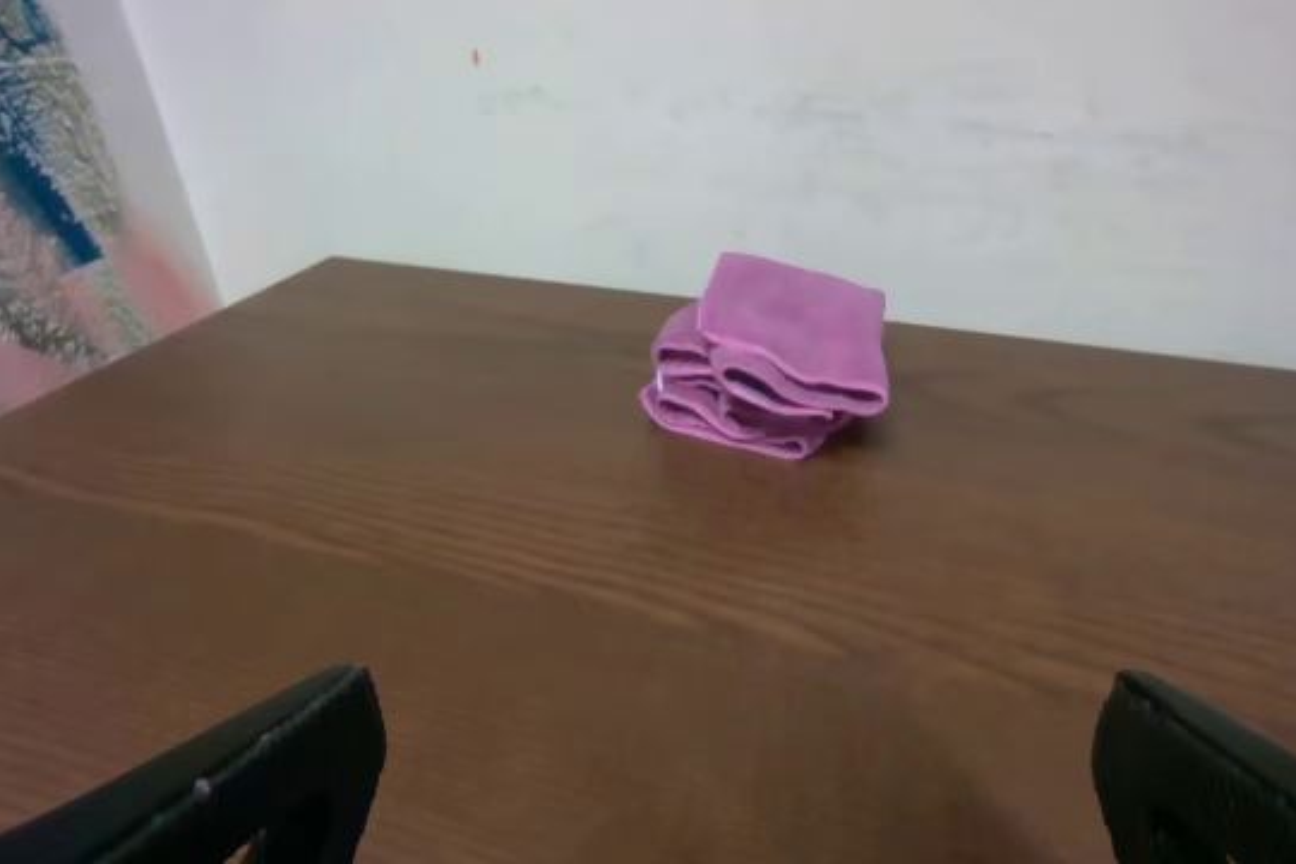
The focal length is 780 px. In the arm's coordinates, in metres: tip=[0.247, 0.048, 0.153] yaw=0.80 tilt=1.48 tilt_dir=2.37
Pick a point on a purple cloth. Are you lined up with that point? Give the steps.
Purple cloth: pixel (766, 351)
Spot straight below the gripper: below the picture
Gap right in the picture: about 0.022 m
Gap up in the picture: about 0.312 m
Picture right, in the arm's axes = (cos(yaw), sin(yaw)) = (cos(0.80), sin(0.80)) = (0.697, 0.717)
Picture up, in the arm's axes = (-sin(yaw), cos(yaw)) = (-0.717, 0.697)
Move = gap right * picture right + gap up * picture up = 0.022 * (0.697, 0.717) + 0.312 * (-0.717, 0.697) = (-0.208, 0.233) m
Goal = tip + move = (0.247, 0.048) + (-0.208, 0.233) = (0.039, 0.281) m
Length of the move = sqrt((-0.208)^2 + 0.233^2) = 0.312 m
Lined up (within 0.02 m)? 0.312 >= 0.02, so no
